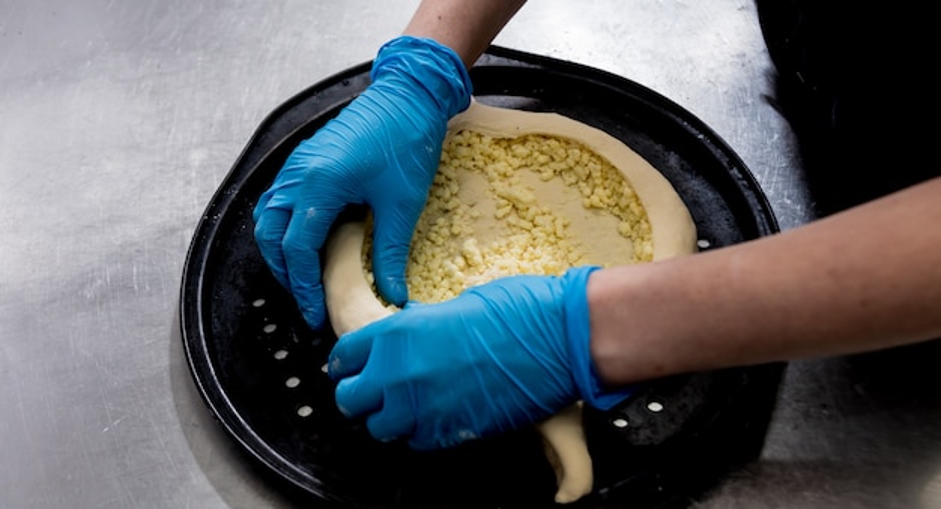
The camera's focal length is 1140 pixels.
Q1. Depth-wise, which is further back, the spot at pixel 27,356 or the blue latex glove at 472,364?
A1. the spot at pixel 27,356

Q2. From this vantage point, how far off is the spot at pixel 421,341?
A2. 66.5 cm

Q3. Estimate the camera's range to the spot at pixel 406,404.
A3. 67.1 cm

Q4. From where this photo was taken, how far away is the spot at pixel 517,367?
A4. 65.9 cm

